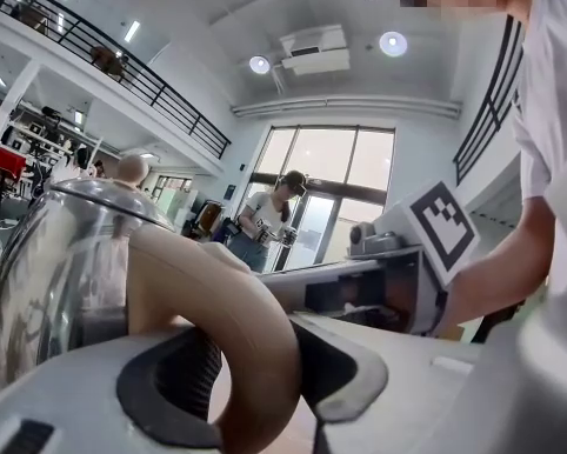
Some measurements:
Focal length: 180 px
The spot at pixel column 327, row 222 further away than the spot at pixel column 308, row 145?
No

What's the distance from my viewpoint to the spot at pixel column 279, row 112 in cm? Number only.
484

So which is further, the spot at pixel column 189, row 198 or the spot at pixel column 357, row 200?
spot at pixel column 189, row 198

